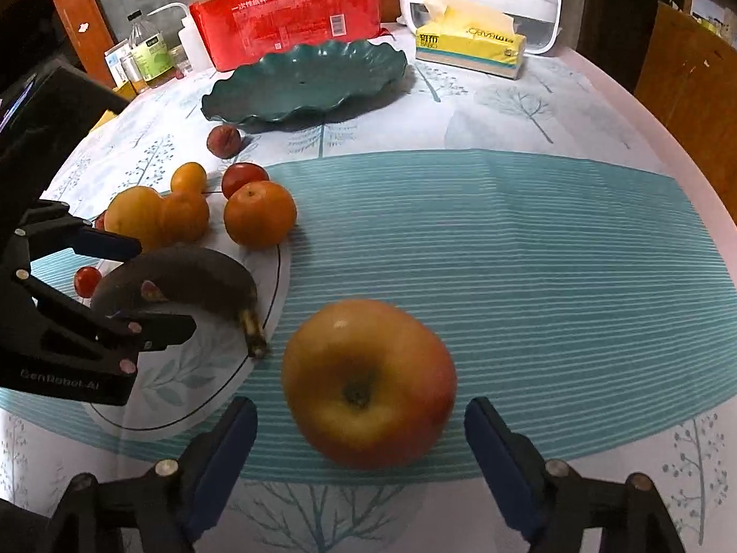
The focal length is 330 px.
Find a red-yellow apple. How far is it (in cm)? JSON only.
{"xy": [370, 380], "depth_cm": 10.4}
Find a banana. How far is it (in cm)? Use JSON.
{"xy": [186, 274], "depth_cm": 17.2}
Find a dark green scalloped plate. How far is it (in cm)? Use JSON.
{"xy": [305, 79], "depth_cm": 31.4}
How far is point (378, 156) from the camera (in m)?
0.235
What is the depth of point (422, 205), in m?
0.207
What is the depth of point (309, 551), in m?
0.122
